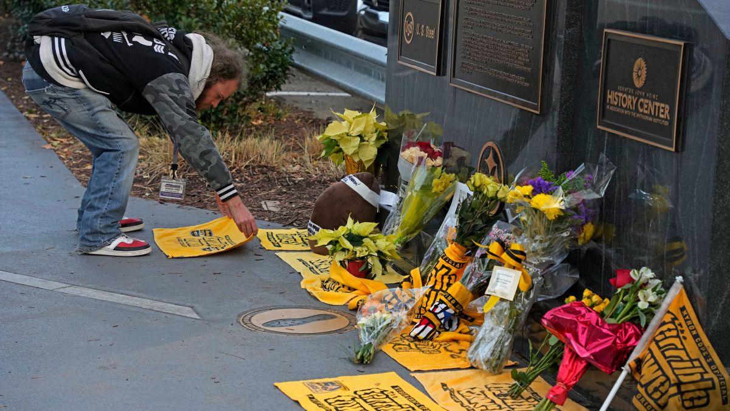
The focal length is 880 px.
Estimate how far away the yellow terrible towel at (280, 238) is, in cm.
575.0
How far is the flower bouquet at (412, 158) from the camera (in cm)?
514.8
